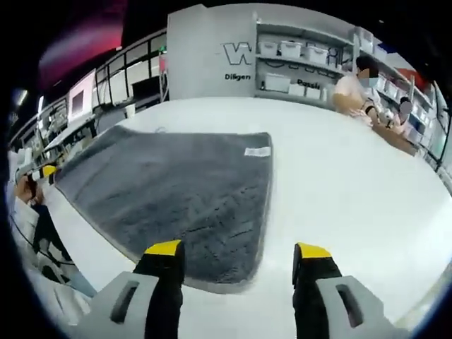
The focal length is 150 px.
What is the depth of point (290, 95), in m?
2.081
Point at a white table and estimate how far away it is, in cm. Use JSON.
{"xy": [353, 183], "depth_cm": 23.4}
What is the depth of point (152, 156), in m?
0.312
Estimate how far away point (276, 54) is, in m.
1.737
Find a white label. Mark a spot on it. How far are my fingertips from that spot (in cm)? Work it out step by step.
Where the fingertips would meet: at (245, 236), depth ≈ 12.8 cm
White label: at (257, 151), depth ≈ 30.8 cm
Forward = object depth − fingertip depth = 30.8 − 12.8 = 18.0 cm
Right of the fingertips ≈ 3.9 cm
Down from the fingertips ≈ -10.5 cm
Total distance = √(forward² + right² + down²) = √(18.0² + 3.9² + (-10.5)²) = 21.2 cm
